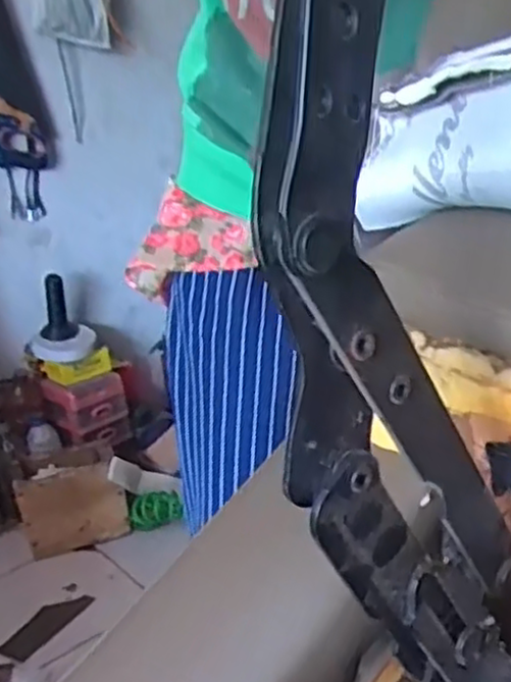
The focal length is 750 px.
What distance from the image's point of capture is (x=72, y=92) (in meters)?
1.724

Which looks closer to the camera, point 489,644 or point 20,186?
point 489,644

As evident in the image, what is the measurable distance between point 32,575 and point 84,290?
0.699 m

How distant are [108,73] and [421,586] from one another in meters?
1.651

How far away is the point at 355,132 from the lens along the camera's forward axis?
218 mm

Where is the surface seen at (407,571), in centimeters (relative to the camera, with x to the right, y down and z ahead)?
(6.0, 9.1, 28.3)

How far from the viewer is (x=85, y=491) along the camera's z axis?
1457 millimetres

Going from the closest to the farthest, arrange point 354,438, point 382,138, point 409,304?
1. point 354,438
2. point 409,304
3. point 382,138

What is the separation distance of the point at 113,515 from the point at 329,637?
1.200 m

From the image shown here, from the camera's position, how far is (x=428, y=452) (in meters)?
0.281

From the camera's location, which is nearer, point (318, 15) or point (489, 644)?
point (318, 15)

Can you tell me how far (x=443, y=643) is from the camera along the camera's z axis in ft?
0.979

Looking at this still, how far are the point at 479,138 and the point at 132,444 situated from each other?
1414 mm

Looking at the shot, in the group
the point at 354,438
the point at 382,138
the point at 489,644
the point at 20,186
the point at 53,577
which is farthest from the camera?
the point at 20,186

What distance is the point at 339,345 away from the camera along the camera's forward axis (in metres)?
0.241

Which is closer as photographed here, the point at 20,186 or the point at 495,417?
the point at 495,417

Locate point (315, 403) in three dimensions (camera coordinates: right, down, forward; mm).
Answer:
(20, 21, 249)

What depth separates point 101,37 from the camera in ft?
5.504

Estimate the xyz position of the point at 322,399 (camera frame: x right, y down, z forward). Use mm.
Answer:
(23, 20, 250)

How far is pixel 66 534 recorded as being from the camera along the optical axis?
4.745 feet

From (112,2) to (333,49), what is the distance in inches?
64.86

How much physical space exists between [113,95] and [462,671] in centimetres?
166.3

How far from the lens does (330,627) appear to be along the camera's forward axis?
0.348 m
